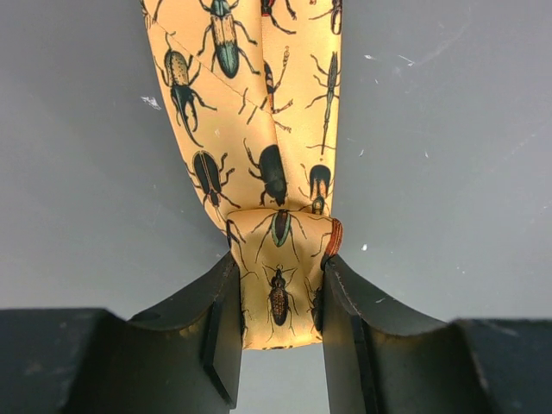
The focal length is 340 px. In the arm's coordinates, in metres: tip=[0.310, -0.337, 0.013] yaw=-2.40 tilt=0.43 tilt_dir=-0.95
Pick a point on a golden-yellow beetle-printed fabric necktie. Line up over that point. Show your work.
Golden-yellow beetle-printed fabric necktie: at (250, 68)
Spot straight below the gripper: (282, 250)
Error right in the image ≈ -0.010 m
Error up in the image ≈ 0.075 m
Image right, in the arm's axes = (cos(yaw), sin(yaw)) = (cos(-2.40), sin(-2.40)) = (-0.737, -0.675)
Image up, in the arm's axes = (-sin(yaw), cos(yaw)) = (0.675, -0.737)
Move = error right · image right + error up · image up = -0.010 · (-0.737, -0.675) + 0.075 · (0.675, -0.737) = (0.058, -0.049) m
Goal = tip + move = (0.310, -0.337) + (0.058, -0.049) = (0.368, -0.386) m
Distance to move = √(0.058² + (-0.049)²) = 0.076 m
Already lined up (within 0.02 m)? 0.076 ≥ 0.02, so no
